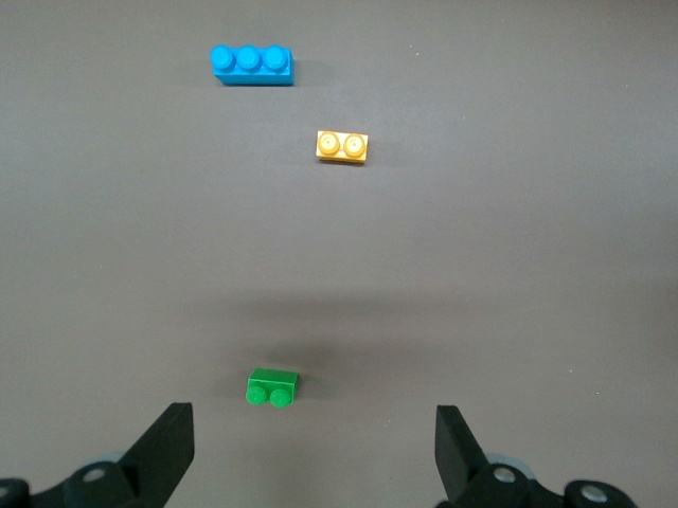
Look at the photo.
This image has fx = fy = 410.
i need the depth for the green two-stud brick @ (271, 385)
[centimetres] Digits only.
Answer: 54.6
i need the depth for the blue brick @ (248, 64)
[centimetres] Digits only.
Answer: 47.8
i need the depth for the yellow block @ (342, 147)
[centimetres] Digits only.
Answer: 49.9
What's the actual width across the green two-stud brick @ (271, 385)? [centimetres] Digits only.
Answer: 6.3
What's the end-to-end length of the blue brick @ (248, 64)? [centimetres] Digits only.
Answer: 9.3
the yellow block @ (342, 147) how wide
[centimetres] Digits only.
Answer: 3.3
